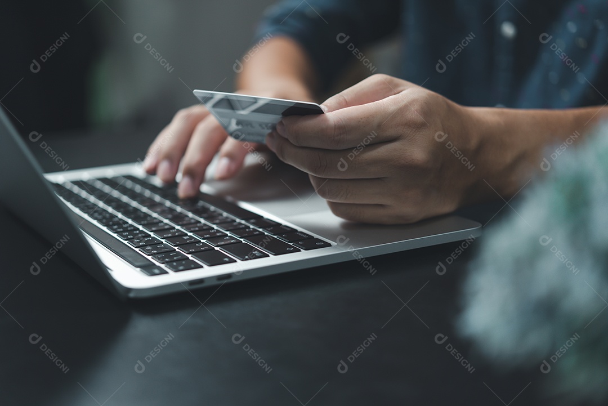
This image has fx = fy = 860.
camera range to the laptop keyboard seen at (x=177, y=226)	21.2 inches.
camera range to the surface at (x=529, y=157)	23.8 inches.
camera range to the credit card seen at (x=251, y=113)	20.5 inches.
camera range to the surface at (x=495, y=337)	16.4 inches.
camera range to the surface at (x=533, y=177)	24.0 inches.
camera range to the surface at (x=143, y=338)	16.3 inches.
